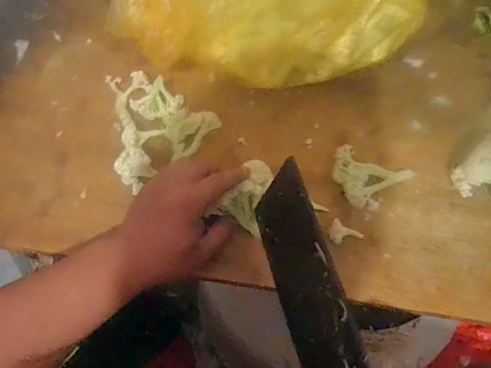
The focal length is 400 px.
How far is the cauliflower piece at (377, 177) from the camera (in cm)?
44.1
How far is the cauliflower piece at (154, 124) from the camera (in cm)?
46.5
